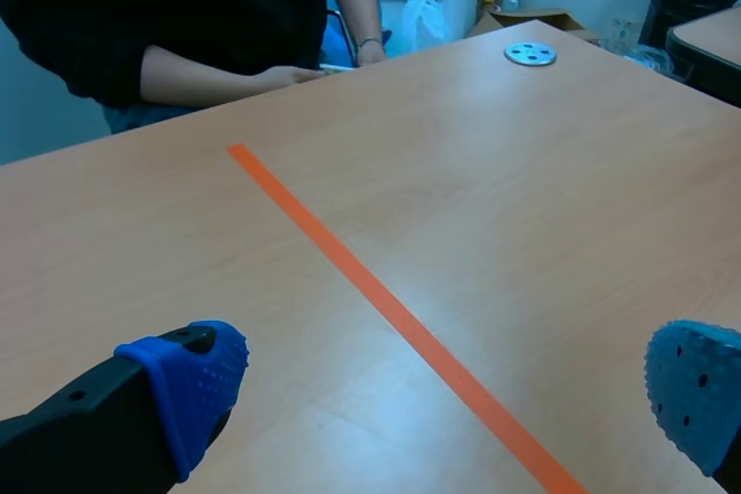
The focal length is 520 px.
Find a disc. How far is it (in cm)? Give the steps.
Position in the image: (530, 52)
Endpoints: (504, 54), (556, 54)
Apparent span = 556 - 504 = 52 px
Actual span: about 8.1 cm
Distance from the camera = focal length * actual span / apparent span = 520 * 8.1 / 52 = 81.0 cm
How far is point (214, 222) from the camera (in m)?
0.478
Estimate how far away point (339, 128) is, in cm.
59.8
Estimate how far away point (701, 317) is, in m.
0.427
